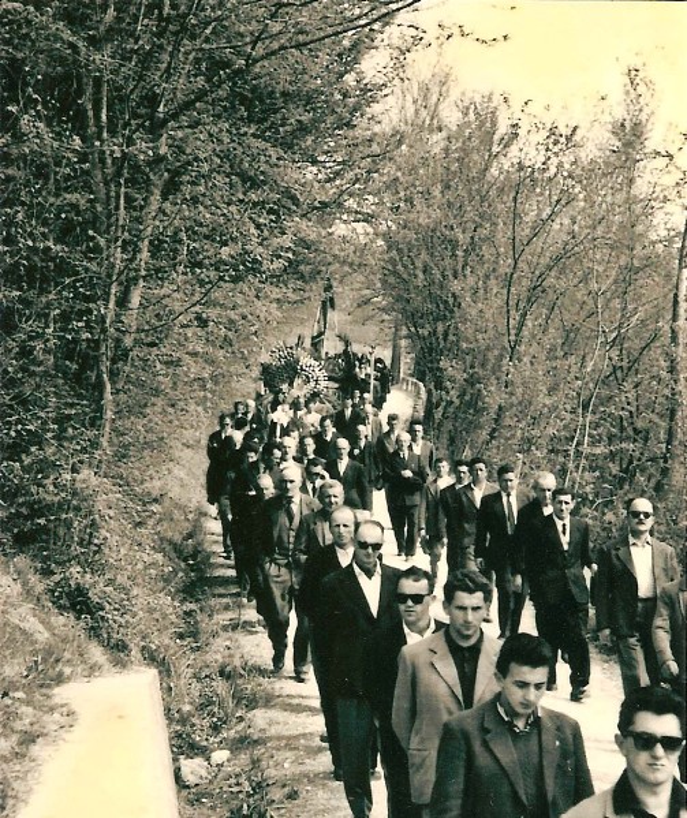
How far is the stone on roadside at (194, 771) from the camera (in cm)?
705.9
